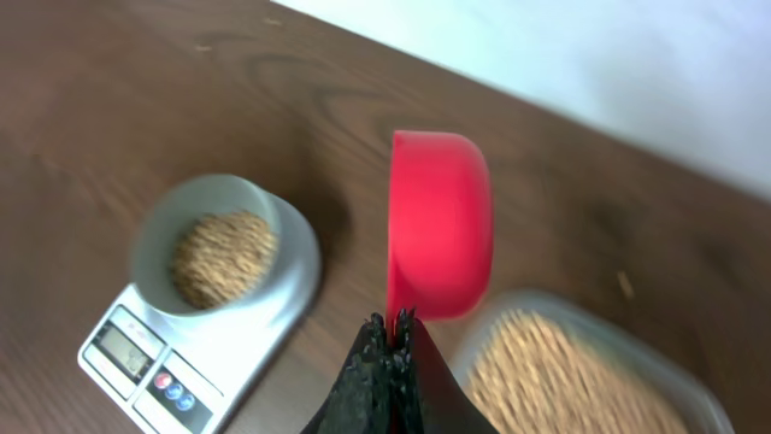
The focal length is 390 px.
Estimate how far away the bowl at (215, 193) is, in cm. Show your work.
True size ≈ 11.5 cm
Edges: (206, 176), (206, 314)
Size in pixels = 314 - 176 = 138 px
Distance from the camera = focal length × true size / size in pixels = 390 × 11.5 / 138 = 32.5 cm
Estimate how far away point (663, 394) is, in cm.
25.5
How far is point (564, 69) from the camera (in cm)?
37.8
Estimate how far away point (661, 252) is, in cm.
34.4
